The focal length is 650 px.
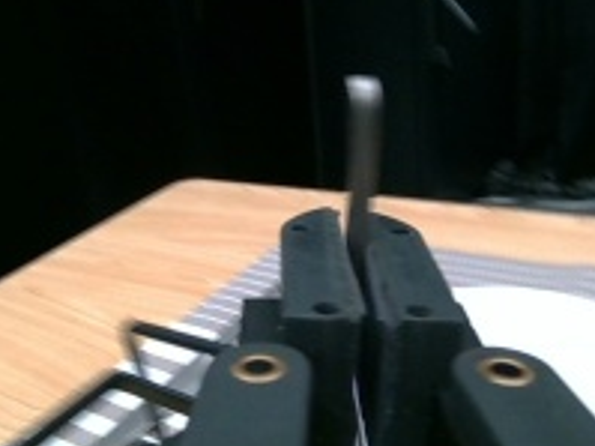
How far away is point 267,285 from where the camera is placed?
1.526 feet

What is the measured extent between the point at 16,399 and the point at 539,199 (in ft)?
5.965

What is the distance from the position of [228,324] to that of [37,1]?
44.27 inches

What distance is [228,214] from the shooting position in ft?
1.973

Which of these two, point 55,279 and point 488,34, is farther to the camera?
point 488,34

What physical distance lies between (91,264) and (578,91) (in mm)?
1742

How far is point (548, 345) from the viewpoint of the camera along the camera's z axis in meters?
0.349

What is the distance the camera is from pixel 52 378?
399 mm

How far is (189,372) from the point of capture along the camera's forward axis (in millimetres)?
376

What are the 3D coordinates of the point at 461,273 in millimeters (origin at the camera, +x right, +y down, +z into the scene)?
(111, 34, 441)

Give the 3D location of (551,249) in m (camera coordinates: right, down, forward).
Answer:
(0.177, 0.019, 0.455)

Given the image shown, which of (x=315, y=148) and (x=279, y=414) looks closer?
(x=279, y=414)

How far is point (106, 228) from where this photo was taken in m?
0.609

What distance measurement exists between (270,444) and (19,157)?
138.6 cm

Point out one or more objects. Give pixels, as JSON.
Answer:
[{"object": "thin metal utensil handle", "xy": [366, 154]}]

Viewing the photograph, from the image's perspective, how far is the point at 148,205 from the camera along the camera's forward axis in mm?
654

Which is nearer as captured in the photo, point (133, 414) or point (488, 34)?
point (133, 414)

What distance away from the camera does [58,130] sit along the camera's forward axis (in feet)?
4.527
